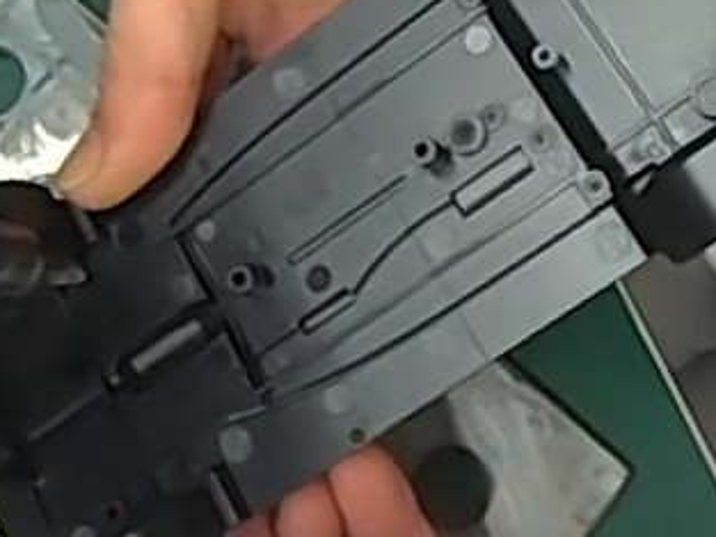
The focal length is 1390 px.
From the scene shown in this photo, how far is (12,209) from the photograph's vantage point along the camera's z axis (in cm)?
25.5

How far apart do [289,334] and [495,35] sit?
0.063 m

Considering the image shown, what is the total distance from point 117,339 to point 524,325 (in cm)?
7.7

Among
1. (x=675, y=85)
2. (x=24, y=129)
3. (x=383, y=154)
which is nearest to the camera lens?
(x=675, y=85)

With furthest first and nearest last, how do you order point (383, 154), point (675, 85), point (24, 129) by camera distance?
1. point (24, 129)
2. point (383, 154)
3. point (675, 85)

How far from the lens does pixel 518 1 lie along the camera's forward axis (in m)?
0.227

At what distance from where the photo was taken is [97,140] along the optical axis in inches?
9.78

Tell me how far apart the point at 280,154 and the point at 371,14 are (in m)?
0.030

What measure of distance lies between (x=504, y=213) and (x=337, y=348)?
0.122 ft

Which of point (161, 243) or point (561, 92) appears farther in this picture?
point (161, 243)

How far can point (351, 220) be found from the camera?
242mm

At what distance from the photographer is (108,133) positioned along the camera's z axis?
24.7 cm

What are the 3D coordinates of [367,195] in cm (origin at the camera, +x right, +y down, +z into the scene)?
(0.2, -1.3, 24.0)

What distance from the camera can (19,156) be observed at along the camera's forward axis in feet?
1.048

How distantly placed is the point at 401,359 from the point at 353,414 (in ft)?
0.041

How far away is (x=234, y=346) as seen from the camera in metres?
0.248

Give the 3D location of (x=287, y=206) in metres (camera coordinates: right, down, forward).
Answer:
(-0.013, -0.011, 0.247)

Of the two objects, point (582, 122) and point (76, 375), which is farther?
point (76, 375)

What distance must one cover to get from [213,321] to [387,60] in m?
0.056

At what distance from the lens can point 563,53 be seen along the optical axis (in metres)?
0.224

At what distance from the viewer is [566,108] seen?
0.738 ft

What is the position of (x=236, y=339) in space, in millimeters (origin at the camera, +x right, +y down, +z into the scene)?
(-21, 12, 248)
